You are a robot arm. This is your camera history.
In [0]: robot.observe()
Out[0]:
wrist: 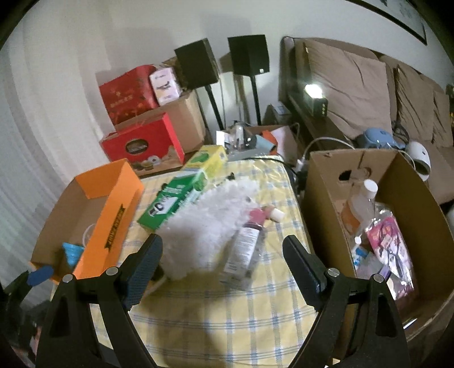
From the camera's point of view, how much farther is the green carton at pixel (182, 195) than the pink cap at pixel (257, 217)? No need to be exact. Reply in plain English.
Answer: 4 cm farther.
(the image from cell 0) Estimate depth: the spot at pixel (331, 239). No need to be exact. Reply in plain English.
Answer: About 20 cm from the camera.
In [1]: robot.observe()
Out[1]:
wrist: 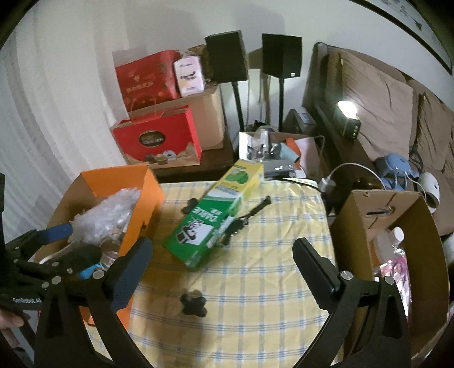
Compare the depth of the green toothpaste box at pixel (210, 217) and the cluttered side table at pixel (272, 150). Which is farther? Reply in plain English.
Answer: The cluttered side table, I'd say.
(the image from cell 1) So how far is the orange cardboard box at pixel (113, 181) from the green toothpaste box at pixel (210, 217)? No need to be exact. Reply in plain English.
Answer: Around 25 cm, point to point.
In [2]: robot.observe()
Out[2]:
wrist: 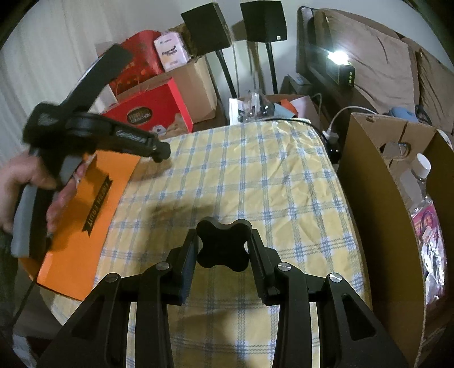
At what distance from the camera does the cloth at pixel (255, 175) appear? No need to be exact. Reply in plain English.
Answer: It's roughly 22 cm from the lens.
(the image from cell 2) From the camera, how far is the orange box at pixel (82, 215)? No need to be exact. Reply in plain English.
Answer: 17 cm.
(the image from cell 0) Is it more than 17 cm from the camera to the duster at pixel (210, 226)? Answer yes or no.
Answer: yes
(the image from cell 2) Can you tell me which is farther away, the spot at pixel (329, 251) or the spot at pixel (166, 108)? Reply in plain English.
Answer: The spot at pixel (166, 108) is deeper.
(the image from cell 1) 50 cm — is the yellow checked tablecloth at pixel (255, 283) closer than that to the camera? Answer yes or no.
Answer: yes
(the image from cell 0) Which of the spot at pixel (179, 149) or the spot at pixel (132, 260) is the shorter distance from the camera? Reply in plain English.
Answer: The spot at pixel (132, 260), it seems.
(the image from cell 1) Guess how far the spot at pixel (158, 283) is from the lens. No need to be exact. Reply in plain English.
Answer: 24 cm, roughly.
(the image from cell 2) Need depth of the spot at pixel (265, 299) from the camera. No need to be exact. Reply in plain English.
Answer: Approximately 6 cm.
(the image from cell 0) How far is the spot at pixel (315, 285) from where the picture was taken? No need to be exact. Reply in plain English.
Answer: I'd say 6 cm.
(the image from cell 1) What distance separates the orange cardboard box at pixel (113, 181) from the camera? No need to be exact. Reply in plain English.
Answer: It's roughly 35 cm from the lens.
